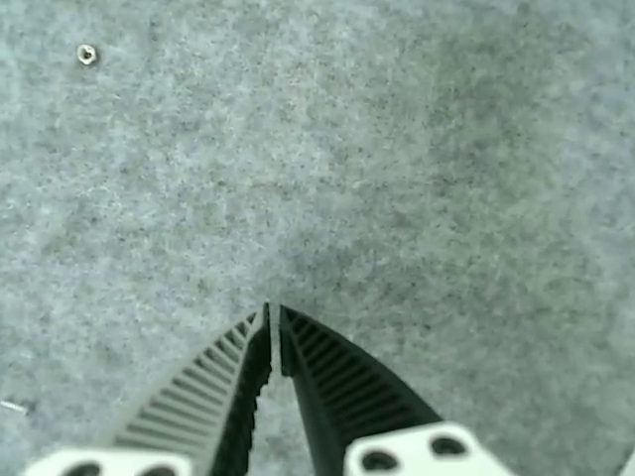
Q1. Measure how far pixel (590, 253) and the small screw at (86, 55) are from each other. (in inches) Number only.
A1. 6.8

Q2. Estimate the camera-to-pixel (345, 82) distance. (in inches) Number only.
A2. 5.6

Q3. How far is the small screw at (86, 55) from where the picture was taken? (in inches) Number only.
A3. 5.3

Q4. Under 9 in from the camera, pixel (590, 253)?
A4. yep

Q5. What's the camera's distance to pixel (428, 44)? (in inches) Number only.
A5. 5.7

